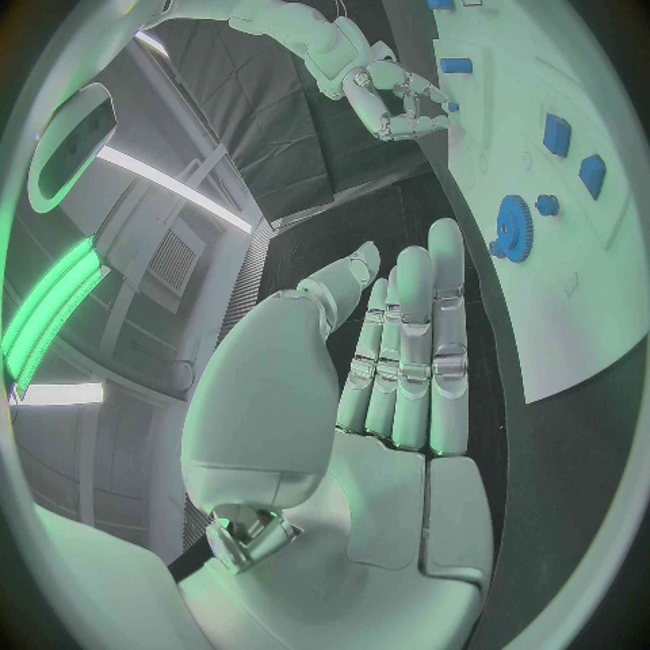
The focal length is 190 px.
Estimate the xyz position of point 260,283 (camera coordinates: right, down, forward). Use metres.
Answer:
(-0.496, -0.253, 1.263)

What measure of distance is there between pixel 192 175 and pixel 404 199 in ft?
7.246

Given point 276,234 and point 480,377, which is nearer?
point 480,377

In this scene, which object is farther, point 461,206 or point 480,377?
point 480,377

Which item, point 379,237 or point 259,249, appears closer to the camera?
point 379,237

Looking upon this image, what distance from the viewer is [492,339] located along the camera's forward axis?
53.9 cm

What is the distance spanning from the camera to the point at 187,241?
160.9cm

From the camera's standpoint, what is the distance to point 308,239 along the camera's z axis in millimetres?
1181

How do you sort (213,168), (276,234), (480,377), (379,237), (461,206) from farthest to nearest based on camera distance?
(213,168), (276,234), (379,237), (480,377), (461,206)

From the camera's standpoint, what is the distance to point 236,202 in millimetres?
2283

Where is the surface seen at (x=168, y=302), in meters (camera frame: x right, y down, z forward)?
(-1.676, -0.203, 1.470)

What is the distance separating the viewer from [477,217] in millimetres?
223

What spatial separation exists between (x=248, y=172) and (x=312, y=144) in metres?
0.505

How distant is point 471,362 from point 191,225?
2.633 metres

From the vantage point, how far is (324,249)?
42.10 inches

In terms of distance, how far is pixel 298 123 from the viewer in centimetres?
85.3

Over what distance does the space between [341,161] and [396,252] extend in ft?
2.237

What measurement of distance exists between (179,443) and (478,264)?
1.941m

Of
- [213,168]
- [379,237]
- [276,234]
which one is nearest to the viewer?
[379,237]

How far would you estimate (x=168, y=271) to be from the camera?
56.19 inches

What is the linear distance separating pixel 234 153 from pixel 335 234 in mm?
891

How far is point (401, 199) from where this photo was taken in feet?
3.098

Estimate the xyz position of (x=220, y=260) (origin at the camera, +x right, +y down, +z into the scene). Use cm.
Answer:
(-129.5, -63.3, 189.5)
